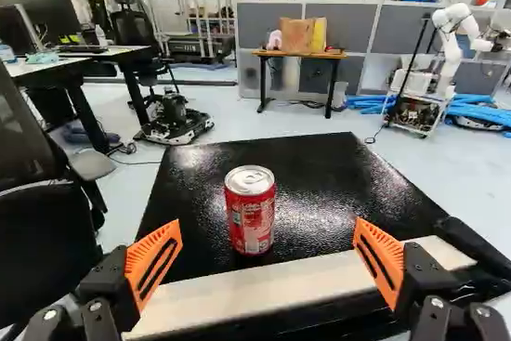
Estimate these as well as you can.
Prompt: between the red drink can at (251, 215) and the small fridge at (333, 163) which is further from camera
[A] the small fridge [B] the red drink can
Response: [A]

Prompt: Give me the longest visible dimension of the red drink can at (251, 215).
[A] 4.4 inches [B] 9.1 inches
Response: [A]

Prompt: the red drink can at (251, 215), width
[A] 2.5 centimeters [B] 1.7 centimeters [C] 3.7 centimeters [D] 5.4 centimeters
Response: [D]

